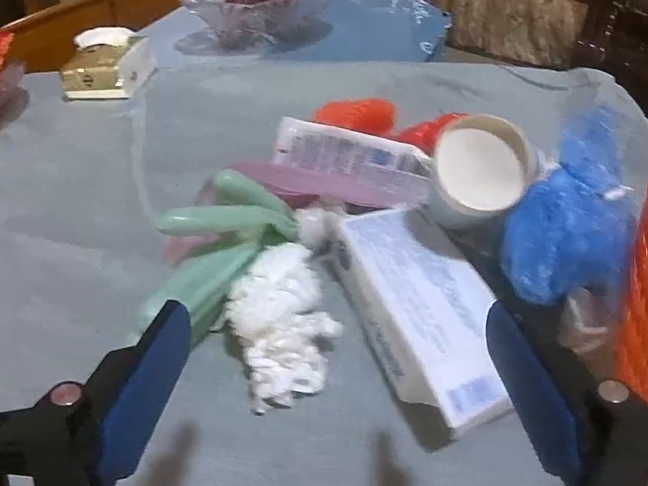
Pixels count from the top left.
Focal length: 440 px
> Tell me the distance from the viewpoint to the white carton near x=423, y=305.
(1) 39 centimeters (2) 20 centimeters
(2) 20 centimeters
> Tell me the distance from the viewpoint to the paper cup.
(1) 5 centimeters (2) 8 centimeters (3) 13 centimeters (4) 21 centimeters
(4) 21 centimeters
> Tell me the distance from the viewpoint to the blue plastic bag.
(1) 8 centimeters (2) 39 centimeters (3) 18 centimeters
(3) 18 centimeters
